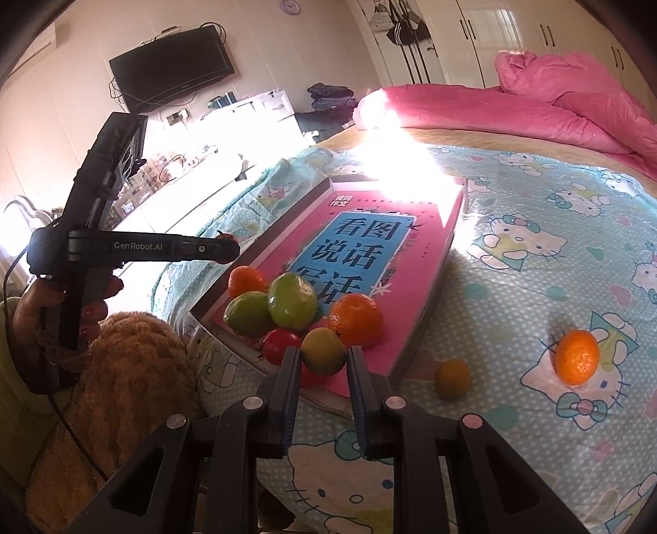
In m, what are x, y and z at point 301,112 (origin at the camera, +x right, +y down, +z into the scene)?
(-0.231, -1.364, 1.937)

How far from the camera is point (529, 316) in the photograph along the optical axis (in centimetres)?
15.5

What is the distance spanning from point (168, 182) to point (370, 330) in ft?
4.88

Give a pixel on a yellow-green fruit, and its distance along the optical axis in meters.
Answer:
(322, 351), 0.111 meters

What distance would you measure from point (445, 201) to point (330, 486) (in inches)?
12.61

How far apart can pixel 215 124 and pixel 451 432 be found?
61.93 inches

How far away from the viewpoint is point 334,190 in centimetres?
41.3

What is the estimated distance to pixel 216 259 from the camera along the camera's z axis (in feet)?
0.64

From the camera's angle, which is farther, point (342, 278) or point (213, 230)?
point (213, 230)

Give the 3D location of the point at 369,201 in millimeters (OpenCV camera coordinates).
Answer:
(59, -94, 355)

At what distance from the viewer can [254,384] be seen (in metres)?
0.20

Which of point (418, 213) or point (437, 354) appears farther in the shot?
point (418, 213)

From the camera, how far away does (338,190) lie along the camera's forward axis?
409 millimetres

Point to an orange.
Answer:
(576, 357)

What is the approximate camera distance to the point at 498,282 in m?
0.19

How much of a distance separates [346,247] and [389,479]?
0.23 meters

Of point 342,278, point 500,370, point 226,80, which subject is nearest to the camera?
point 500,370

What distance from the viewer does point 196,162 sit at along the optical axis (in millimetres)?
1148

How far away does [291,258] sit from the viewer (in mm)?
309
